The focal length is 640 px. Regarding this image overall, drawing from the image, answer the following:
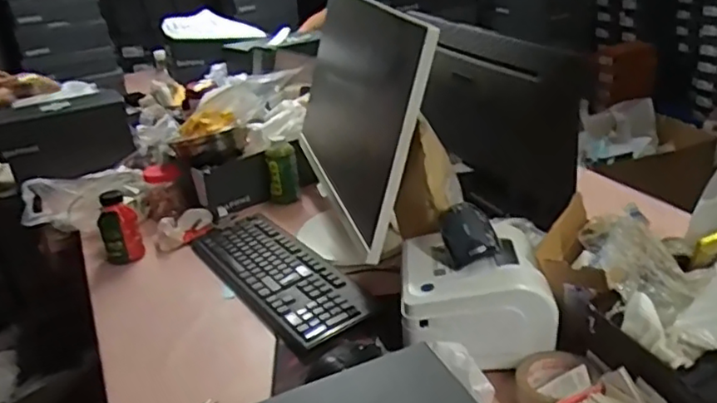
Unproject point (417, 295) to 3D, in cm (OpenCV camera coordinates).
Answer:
(7.5, 11.8, 79.9)

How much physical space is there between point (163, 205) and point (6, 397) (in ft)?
1.734

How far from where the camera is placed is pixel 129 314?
3.412 ft

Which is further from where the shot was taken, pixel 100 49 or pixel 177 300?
pixel 100 49

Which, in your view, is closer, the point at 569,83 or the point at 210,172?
the point at 569,83

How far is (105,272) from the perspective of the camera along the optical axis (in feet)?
3.767

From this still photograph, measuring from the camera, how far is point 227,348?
3.039 feet

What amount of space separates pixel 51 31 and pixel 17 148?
62.9 centimetres

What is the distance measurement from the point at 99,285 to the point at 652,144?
179.9cm

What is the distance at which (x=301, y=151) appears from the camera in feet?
4.617

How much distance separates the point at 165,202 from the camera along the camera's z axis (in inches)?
50.10

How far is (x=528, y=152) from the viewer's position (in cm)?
91.5

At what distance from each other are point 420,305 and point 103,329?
0.510 meters

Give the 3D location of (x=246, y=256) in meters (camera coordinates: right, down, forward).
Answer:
(-0.191, 0.094, 1.105)

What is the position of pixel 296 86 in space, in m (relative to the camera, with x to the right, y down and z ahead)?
(-0.136, -0.256, 1.416)

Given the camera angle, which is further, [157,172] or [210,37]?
[210,37]

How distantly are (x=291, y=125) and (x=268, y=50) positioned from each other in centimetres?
34.7

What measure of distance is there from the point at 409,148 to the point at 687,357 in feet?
1.370

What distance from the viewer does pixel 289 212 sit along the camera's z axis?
4.230 ft

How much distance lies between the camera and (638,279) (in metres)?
0.743

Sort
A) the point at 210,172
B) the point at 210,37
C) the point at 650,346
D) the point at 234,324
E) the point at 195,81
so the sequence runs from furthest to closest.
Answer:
the point at 210,37 > the point at 195,81 > the point at 210,172 > the point at 234,324 > the point at 650,346

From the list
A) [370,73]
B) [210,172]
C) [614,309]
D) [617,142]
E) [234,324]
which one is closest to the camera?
[614,309]

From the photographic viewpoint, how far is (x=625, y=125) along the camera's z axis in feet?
7.203
